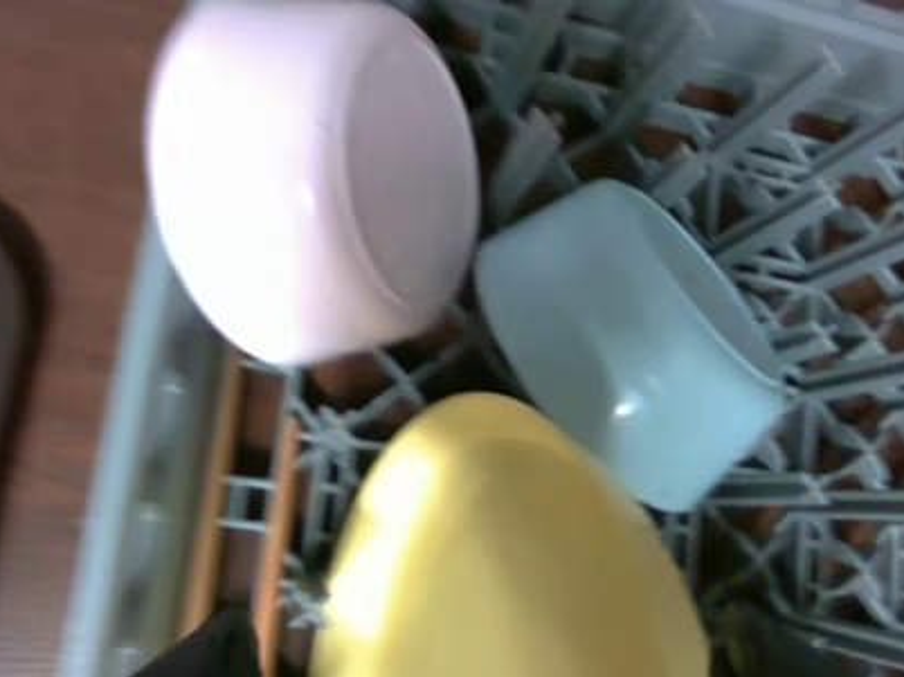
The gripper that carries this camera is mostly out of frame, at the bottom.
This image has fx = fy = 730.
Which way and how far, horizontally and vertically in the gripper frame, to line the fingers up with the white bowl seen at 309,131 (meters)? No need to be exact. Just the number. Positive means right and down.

(-0.04, -0.06)

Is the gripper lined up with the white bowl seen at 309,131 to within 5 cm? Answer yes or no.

No

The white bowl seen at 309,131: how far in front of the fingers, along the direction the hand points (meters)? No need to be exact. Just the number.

0.13

